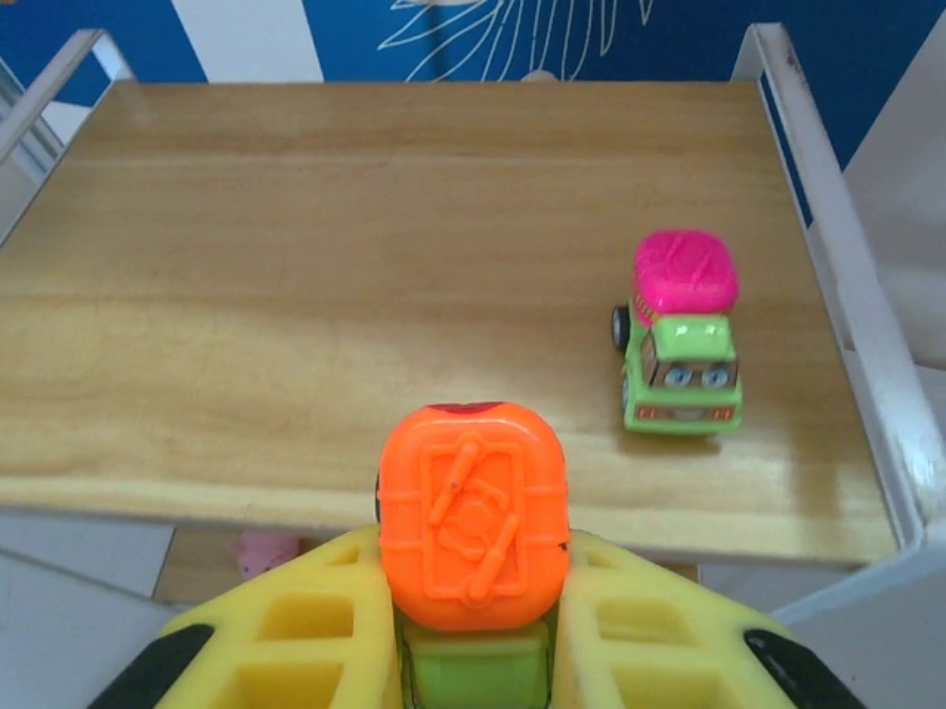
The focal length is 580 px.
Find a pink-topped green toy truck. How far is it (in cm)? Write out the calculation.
Location: (682, 383)
Edge pixels: (673, 231), (679, 433)
Span in the image = √((679 − 673)² + (433 − 231)²) = 202 px
Real span ≈ 5.4 cm
Depth = focal length × real span ÷ span in the image = 580 × 5.4 ÷ 202 = 15.5 cm
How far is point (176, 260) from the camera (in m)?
0.21
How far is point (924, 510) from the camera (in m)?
0.12
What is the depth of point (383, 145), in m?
0.23
